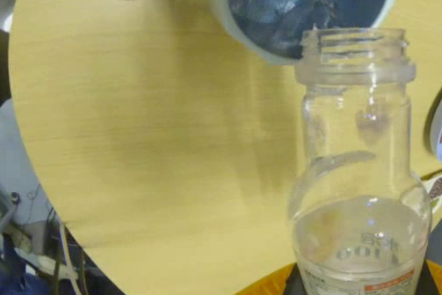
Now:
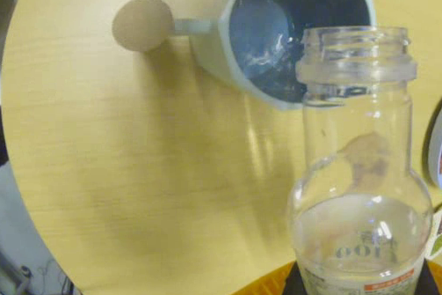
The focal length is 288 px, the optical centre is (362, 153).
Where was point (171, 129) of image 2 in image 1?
[173, 72]
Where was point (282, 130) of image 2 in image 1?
[282, 85]
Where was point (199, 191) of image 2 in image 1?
[194, 133]
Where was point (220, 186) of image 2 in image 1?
[214, 130]
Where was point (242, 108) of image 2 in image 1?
[246, 57]
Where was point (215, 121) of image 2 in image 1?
[218, 68]
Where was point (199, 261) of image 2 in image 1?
[185, 199]
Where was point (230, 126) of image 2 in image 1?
[232, 73]
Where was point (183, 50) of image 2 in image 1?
out of view
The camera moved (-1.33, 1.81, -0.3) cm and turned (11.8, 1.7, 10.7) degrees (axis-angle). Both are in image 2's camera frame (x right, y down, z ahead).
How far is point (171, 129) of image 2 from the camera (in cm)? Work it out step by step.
Match in image 1: (173, 72)
Lens distortion: too large to triangulate
Depth ≈ 20.4 cm
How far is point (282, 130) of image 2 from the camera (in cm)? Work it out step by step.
Match in image 1: (282, 85)
Lens distortion: too large to triangulate
Depth ≈ 27.2 cm
